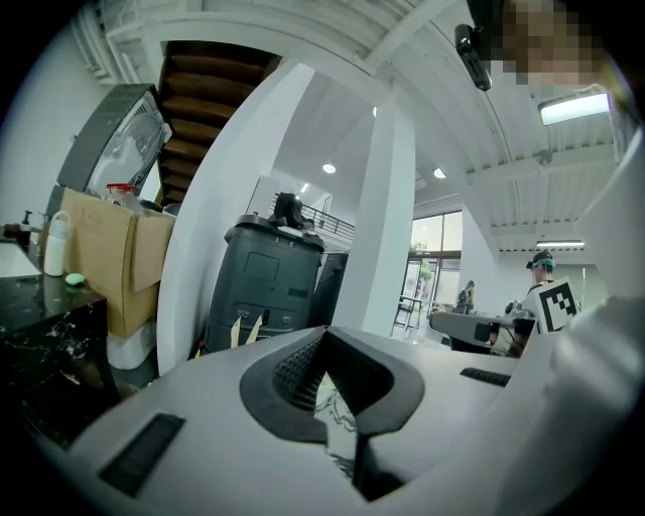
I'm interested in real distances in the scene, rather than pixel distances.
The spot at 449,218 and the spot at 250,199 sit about 25.0 feet from each other.
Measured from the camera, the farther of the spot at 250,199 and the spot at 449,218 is the spot at 449,218.
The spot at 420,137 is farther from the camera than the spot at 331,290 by 8.2 feet.
